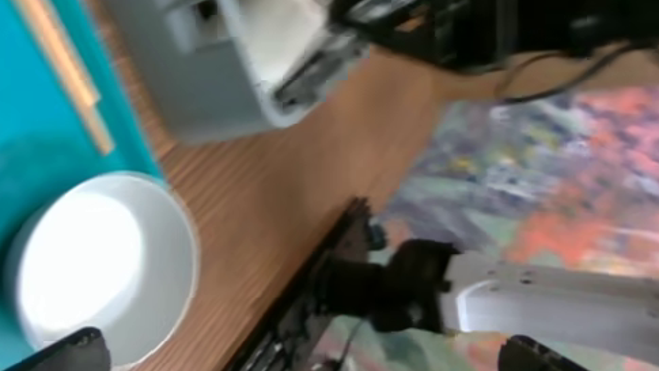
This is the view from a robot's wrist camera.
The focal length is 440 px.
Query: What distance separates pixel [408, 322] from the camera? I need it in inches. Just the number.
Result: 16.0
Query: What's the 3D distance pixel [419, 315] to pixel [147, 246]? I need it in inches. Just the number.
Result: 9.5
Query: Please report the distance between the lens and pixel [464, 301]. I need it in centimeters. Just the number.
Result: 38.2
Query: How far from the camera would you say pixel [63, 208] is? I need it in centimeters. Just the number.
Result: 26.9
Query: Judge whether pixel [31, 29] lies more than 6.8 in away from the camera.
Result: Yes.
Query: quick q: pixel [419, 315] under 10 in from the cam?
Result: No.
